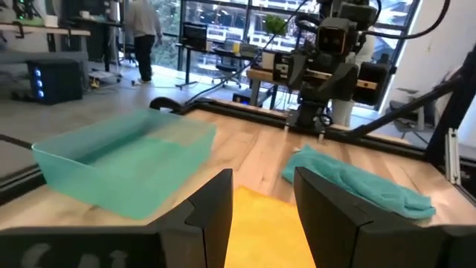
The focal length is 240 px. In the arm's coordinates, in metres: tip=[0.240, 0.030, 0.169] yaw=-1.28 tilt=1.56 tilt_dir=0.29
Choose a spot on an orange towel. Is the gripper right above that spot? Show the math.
Orange towel: pixel (268, 242)
Going straight down, the gripper lands: below the picture
Gap right in the picture ≈ 0.059 m
Gap up in the picture ≈ 0.156 m
Picture right, in the arm's axes = (cos(yaw), sin(yaw)) = (cos(-1.28), sin(-1.28)) = (0.287, -0.958)
Picture up, in the arm's axes = (-sin(yaw), cos(yaw)) = (0.958, 0.287)
Move = gap right · picture right + gap up · picture up = 0.059 · (0.287, -0.958) + 0.156 · (0.958, 0.287) = (0.166, -0.012) m
Target = tip + move = (0.240, 0.030) + (0.166, -0.012) = (0.406, 0.018) m
Length of the move = √(0.166² + (-0.012)²) = 0.166 m
Lined up (within 0.02 m)? 0.166 ≥ 0.02, so no
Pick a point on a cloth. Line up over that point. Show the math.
Cloth: pixel (390, 196)
Going straight down, the gripper lands: below the picture
Gap right in the picture ≈ 0.276 m
Gap up in the picture ≈ 0.253 m
Picture right, in the arm's axes = (cos(yaw), sin(yaw)) = (cos(-1.28), sin(-1.28)) = (0.287, -0.958)
Picture up, in the arm's axes = (-sin(yaw), cos(yaw)) = (0.958, 0.287)
Move = gap right · picture right + gap up · picture up = 0.276 · (0.287, -0.958) + 0.253 · (0.958, 0.287) = (0.322, -0.192) m
Target = tip + move = (0.240, 0.030) + (0.322, -0.192) = (0.562, -0.162) m
Length of the move = √(0.322² + (-0.192)²) = 0.375 m
Lined up before the move (within 0.02 m)? 0.375 ≥ 0.02, so no
